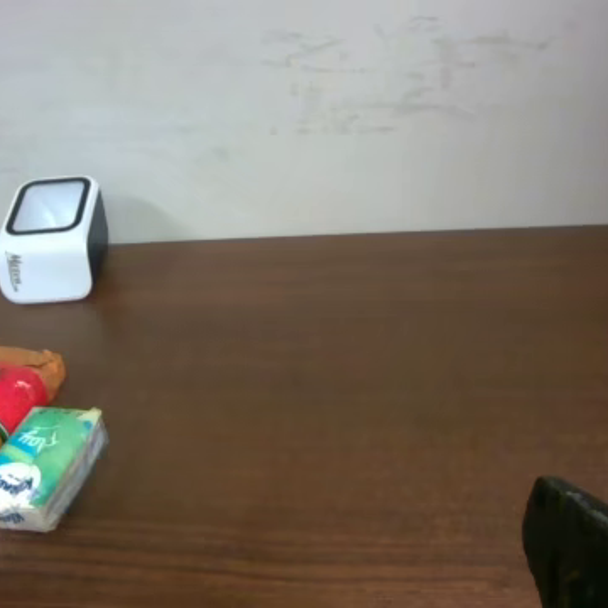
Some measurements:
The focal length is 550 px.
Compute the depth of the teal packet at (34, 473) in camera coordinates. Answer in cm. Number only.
30.0

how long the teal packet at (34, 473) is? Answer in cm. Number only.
7.5

